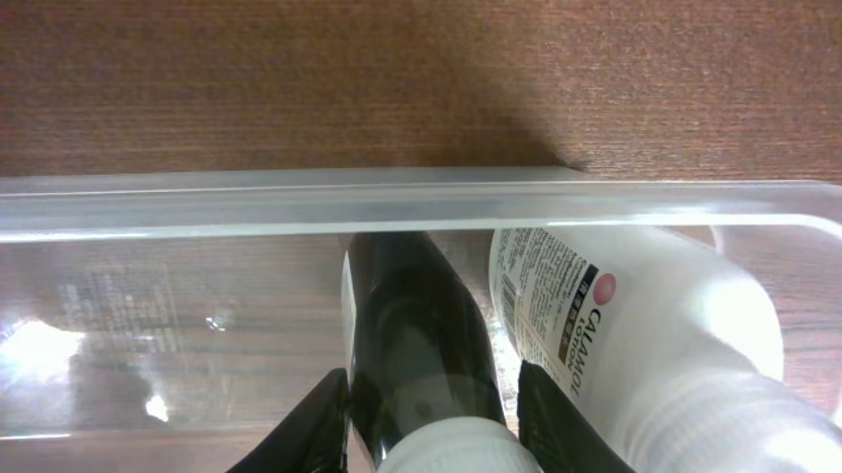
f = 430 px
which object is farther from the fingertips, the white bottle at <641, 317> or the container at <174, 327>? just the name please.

the container

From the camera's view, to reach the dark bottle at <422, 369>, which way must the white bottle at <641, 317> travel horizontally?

left

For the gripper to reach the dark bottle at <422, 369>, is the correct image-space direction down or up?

up

